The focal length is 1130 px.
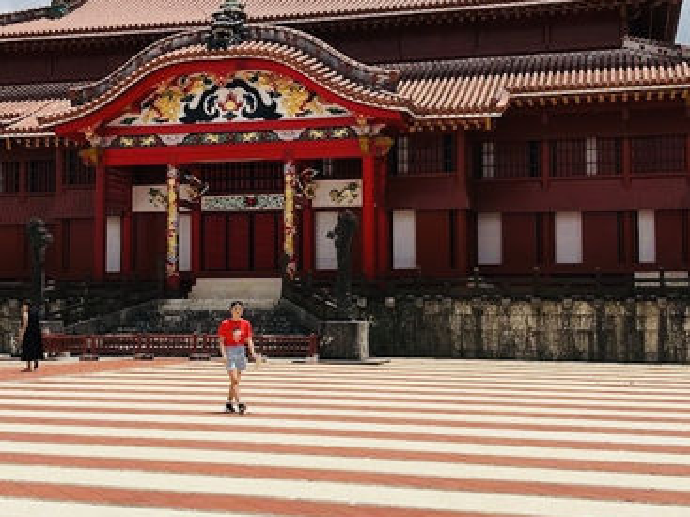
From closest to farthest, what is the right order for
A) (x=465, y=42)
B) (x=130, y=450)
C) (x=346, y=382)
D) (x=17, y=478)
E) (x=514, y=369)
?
(x=17, y=478) < (x=130, y=450) < (x=346, y=382) < (x=514, y=369) < (x=465, y=42)

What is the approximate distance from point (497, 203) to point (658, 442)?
71.5ft

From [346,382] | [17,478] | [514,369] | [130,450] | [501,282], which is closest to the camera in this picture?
[17,478]

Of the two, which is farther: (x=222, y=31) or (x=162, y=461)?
(x=222, y=31)

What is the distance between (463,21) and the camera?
36563 mm

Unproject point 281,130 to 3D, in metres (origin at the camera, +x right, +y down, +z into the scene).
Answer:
(-1.85, -3.70, 32.66)

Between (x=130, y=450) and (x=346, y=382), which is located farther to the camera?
(x=346, y=382)

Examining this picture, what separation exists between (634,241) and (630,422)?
19.5 meters

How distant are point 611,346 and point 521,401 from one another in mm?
12169

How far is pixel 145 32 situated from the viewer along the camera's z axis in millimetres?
37875

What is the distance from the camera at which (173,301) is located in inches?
1254

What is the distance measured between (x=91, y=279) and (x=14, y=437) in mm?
22753

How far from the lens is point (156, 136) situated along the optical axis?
33.4 m

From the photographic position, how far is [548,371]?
966 inches

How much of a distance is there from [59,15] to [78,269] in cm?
1073

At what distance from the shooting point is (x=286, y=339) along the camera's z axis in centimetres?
2796

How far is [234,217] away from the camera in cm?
3568

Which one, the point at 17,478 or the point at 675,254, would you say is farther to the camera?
the point at 675,254

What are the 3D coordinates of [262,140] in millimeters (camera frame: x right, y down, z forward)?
(-2406, -3446, 32829)

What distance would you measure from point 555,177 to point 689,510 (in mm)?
25691

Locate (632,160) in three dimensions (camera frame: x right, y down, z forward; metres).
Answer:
(8.23, -2.82, 33.03)

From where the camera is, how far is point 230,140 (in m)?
33.0

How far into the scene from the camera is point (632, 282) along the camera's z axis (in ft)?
98.4
